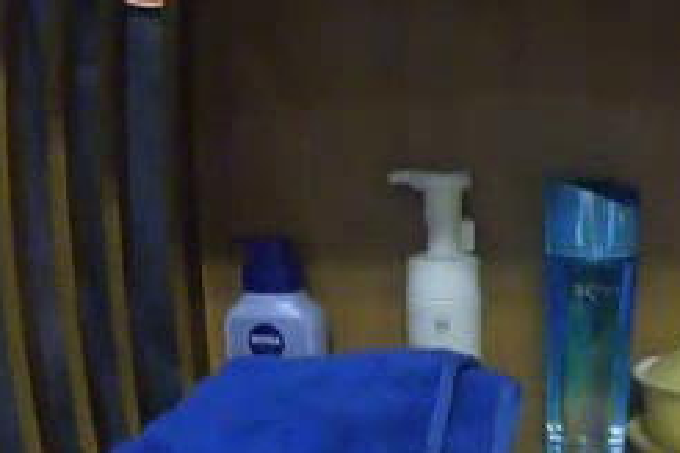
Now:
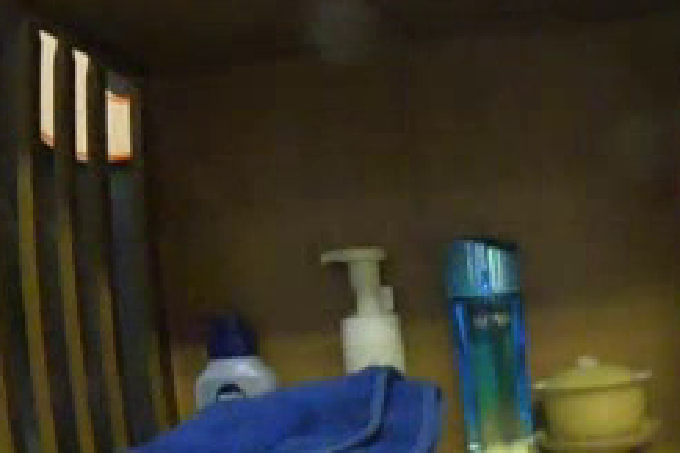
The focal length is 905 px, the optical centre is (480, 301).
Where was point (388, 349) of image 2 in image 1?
[462, 306]
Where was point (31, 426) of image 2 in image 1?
[1, 392]
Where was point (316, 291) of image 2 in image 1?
[383, 216]
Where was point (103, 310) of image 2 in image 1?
[108, 227]
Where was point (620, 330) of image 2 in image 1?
out of view
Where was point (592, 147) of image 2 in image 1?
out of view
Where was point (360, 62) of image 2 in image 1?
out of view
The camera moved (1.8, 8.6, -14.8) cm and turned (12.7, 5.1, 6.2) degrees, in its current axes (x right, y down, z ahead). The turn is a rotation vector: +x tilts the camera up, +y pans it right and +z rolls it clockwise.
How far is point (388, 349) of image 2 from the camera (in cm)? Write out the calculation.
Match in image 1: (462, 306)
Lens distortion: too large to triangulate
Depth: about 68.1 cm
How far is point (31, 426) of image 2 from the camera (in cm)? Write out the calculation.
Match in image 1: (1, 392)
Lens distortion: too large to triangulate
Depth: about 49.6 cm
